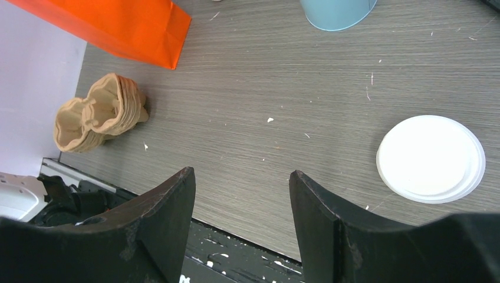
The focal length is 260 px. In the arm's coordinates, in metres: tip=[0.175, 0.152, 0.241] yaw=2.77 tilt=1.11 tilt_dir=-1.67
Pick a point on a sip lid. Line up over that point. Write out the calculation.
Sip lid: at (431, 159)
Going straight down, the gripper lands at: (325, 183)
Offset right in the image ~ 0.118 m
Offset up in the image ~ 0.021 m
Image right, in the arm's axes = (cos(yaw), sin(yaw)) = (cos(2.77), sin(2.77)) = (-0.932, 0.363)
Image up, in the arm's axes = (-sin(yaw), cos(yaw)) = (-0.363, -0.932)
Move = offset right * image right + offset up * image up = 0.118 * (-0.932, 0.363) + 0.021 * (-0.363, -0.932) = (-0.118, 0.023) m
Target = tip + move = (0.175, 0.152) + (-0.118, 0.023) = (0.057, 0.175) m
Distance to move = sqrt((-0.118)**2 + 0.023**2) = 0.120 m
Already lined up (within 0.02 m)? 0.120 >= 0.02, so no
